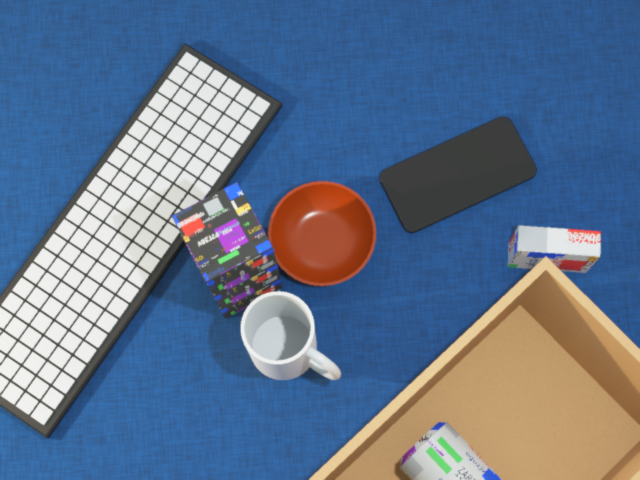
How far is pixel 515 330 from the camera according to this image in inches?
49.46

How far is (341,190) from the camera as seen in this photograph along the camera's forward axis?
1272 mm

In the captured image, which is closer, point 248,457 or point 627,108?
point 248,457

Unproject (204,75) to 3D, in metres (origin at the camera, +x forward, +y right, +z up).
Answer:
(1.318, -0.127, 0.180)

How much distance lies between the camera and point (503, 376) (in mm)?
1245

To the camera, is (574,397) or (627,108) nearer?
(574,397)

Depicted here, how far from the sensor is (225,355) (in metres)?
1.258

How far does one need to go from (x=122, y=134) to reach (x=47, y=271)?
16.9 cm

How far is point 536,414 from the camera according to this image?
48.59 inches

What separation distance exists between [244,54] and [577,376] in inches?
19.85

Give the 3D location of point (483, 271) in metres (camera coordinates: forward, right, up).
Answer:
(1.275, 0.174, -0.033)

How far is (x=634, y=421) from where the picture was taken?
123.1 centimetres

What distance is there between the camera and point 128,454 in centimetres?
123.5

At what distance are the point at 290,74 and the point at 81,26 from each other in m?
0.243

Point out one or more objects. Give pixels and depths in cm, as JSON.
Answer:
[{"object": "box", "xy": [554, 246], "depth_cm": 120.3}, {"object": "mug", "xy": [283, 338], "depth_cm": 125.8}]

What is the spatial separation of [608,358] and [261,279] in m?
0.344

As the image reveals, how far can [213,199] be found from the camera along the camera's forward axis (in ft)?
3.646
